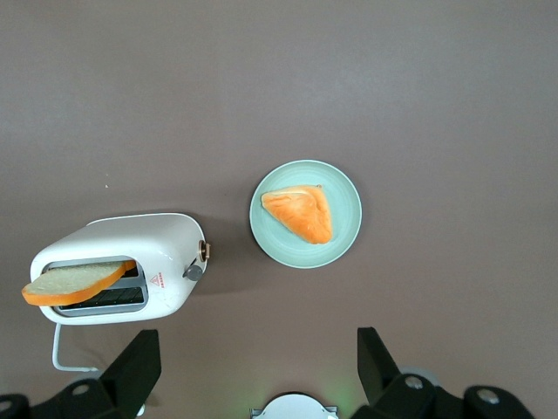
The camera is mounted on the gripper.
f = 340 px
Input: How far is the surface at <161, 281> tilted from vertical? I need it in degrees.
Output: Approximately 88 degrees.
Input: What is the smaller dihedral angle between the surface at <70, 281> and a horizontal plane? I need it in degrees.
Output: Approximately 87 degrees.
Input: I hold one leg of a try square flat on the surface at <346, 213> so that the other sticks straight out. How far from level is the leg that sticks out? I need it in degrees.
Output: Approximately 76 degrees.
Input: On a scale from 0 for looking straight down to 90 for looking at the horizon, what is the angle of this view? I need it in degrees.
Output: Approximately 13 degrees.
